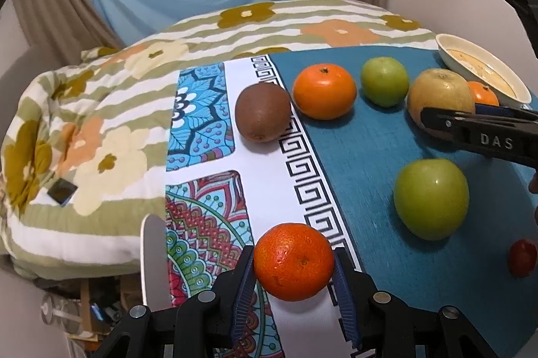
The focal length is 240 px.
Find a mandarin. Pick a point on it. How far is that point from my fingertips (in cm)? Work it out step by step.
Where the fingertips would meet: pixel (295, 254), depth ≈ 13.1 cm
Mandarin: pixel (294, 261), depth ≈ 9.5 cm
Forward = object depth − fingertip depth = 9.5 − 13.1 = -3.6 cm
Right of the fingertips ≈ 0.0 cm
Down from the fingertips ≈ -0.6 cm
Total distance = √(forward² + right² + down²) = √((-3.6)² + 0.0² + (-0.6)²) = 3.6 cm
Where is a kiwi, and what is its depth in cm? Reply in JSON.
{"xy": [263, 112], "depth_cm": 17.6}
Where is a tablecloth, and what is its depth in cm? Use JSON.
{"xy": [320, 196], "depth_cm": 17.2}
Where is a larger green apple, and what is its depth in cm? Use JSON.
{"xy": [432, 198], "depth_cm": 12.1}
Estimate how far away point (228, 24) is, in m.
0.791
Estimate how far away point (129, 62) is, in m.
0.649
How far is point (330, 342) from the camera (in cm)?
12.0
